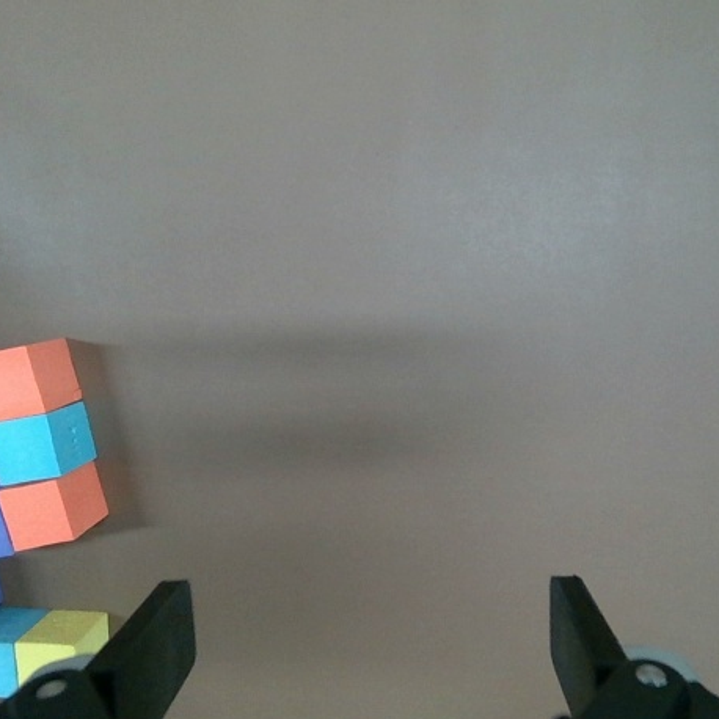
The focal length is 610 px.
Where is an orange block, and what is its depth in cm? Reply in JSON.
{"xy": [24, 380], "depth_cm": 53.1}
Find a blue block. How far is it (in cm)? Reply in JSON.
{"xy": [41, 446], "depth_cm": 53.8}
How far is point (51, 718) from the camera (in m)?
0.096
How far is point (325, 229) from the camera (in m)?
0.555
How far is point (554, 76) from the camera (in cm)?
52.4
